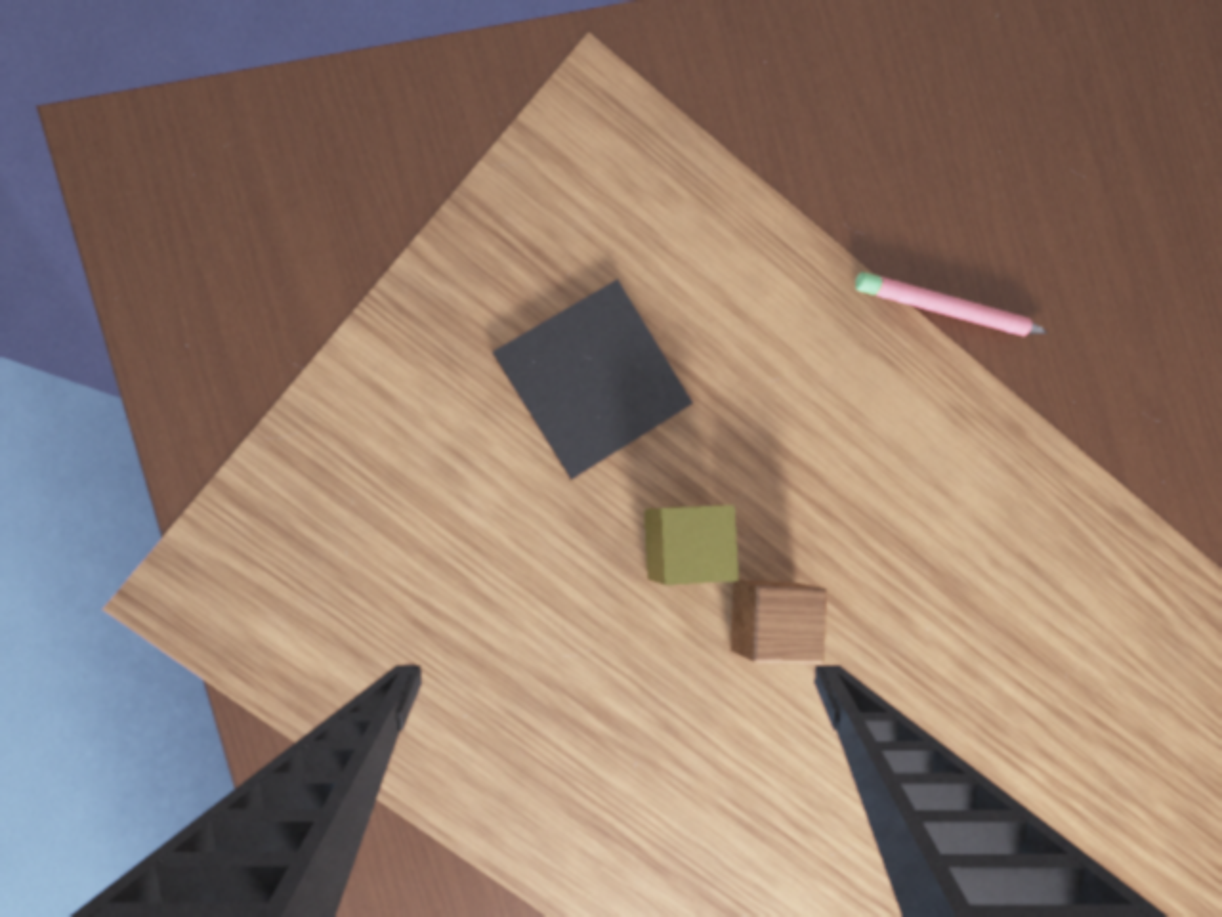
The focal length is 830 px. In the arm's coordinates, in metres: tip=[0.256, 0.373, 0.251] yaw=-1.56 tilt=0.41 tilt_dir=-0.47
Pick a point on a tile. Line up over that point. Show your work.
Tile: at (592, 379)
Where the gripper would land: (517, 578)
Gap right in the picture ≈ 0.040 m
Gap up in the picture ≈ 0.107 m
Picture right, in the arm's axes = (cos(yaw), sin(yaw)) = (cos(-1.56), sin(-1.56)) = (0.011, -1.000)
Picture up, in the arm's axes = (-sin(yaw), cos(yaw)) = (1.000, 0.011)
Move = gap right × picture right + gap up × picture up = 0.040 × (0.011, -1.000) + 0.107 × (1.000, 0.011) = (0.107, -0.039) m
Goal = tip + move = (0.256, 0.373) + (0.107, -0.039) = (0.363, 0.334) m
Distance to move = √(0.107² + (-0.039)²) = 0.114 m
Lined up before the move (within 0.02 m)? 0.114 ≥ 0.02, so no
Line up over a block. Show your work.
Block: at (692, 545)
Where the gripper would land: (517, 578)
Gap right in the picture ≈ 0.085 m
Gap up in the picture ≈ 0.018 m
Picture right, in the arm's axes = (cos(yaw), sin(yaw)) = (cos(-1.56), sin(-1.56)) = (0.011, -1.000)
Picture up, in the arm's axes = (-sin(yaw), cos(yaw)) = (1.000, 0.011)
Move = gap right × picture right + gap up × picture up = 0.085 × (0.011, -1.000) + 0.018 × (1.000, 0.011) = (0.019, -0.085) m
Goal = tip + move = (0.256, 0.373) + (0.019, -0.085) = (0.275, 0.288) m
Distance to move = √(0.019² + (-0.085)²) = 0.087 m
Lined up before the move (within 0.02 m)? 0.087 ≥ 0.02, so no
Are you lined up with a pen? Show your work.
Pen: at (946, 304)
Where the gripper would land: (517, 578)
Gap right in the picture ≈ 0.251 m
Gap up in the picture ≈ 0.156 m
Picture right, in the arm's axes = (cos(yaw), sin(yaw)) = (cos(-1.56), sin(-1.56)) = (0.011, -1.000)
Picture up, in the arm's axes = (-sin(yaw), cos(yaw)) = (1.000, 0.011)
Move = gap right × picture right + gap up × picture up = 0.251 × (0.011, -1.000) + 0.156 × (1.000, 0.011) = (0.159, -0.249) m
Goal = tip + move = (0.256, 0.373) + (0.159, -0.249) = (0.415, 0.124) m
Distance to move = √(0.159² + (-0.249)²) = 0.295 m
Lined up (within 0.02 m)? 0.295 ≥ 0.02, so no
